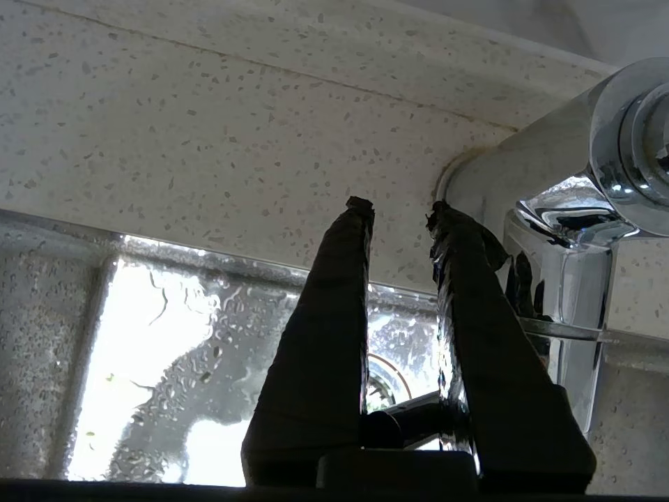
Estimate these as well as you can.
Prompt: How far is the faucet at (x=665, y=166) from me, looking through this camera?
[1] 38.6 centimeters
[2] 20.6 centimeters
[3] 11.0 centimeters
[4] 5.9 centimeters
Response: [3]

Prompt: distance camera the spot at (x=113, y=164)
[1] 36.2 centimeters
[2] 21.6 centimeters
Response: [2]

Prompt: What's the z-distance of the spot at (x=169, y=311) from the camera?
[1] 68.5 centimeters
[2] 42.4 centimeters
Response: [2]

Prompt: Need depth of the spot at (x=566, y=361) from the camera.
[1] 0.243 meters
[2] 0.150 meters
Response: [2]

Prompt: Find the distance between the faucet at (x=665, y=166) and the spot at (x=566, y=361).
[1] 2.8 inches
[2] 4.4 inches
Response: [1]

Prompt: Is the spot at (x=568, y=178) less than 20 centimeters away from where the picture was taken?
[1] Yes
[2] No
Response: [1]

